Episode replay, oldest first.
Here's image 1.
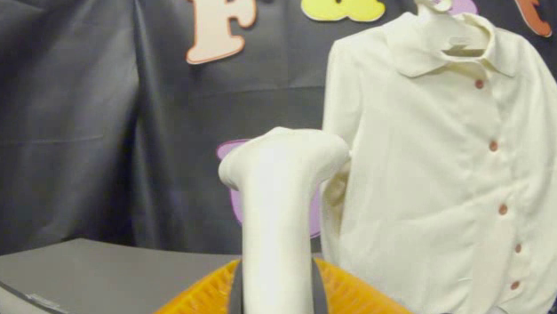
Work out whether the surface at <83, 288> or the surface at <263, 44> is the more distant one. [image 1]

I think the surface at <263, 44>.

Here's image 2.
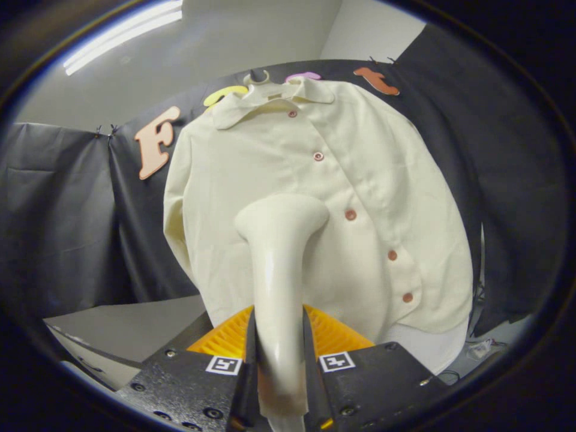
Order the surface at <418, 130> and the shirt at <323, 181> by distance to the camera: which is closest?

The shirt at <323, 181> is closer to the camera.

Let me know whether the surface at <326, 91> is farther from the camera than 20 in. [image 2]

No.

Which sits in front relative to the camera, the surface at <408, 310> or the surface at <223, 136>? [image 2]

Looks like the surface at <408, 310>.

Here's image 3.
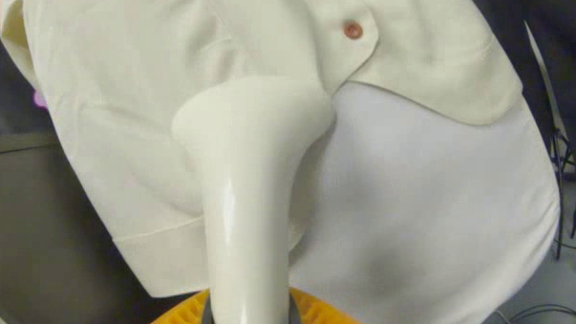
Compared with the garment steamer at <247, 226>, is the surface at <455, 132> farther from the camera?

Yes.

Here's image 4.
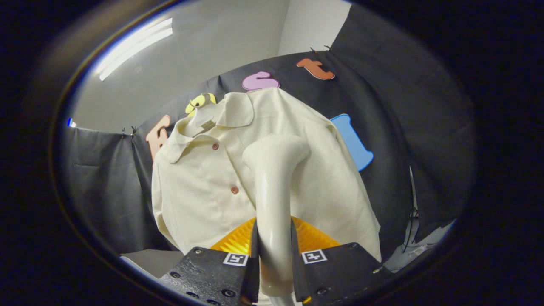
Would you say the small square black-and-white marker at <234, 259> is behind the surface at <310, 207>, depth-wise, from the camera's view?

No.

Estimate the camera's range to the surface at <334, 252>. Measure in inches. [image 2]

Looks like 8.7 in.

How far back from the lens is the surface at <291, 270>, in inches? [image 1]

The camera is 4.8 in from the surface at <291, 270>.

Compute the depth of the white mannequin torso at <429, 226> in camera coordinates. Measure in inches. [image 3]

Maybe 8.9 in.

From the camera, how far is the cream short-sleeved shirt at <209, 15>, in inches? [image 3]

About 8.5 in from the camera.

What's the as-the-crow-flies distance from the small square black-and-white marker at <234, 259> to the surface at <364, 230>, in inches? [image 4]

8.8 in or so.

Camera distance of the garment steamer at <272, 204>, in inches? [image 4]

I'd say 4.7 in.

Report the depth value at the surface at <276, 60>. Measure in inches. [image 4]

Estimated at 29.7 in.

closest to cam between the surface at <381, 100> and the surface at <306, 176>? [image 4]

That would be the surface at <306, 176>.

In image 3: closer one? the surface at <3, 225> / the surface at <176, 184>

the surface at <3, 225>

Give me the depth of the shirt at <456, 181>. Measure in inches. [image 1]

Somewhere near 12.3 in.

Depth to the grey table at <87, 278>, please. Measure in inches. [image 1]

Roughly 12.0 in.

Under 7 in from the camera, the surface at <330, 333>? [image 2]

Yes.

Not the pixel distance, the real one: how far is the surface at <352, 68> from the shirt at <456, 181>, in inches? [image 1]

~8.5 in

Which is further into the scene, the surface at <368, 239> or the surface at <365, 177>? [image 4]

The surface at <365, 177> sits farther back.

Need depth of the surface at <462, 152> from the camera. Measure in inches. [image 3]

I'd say 8.7 in.

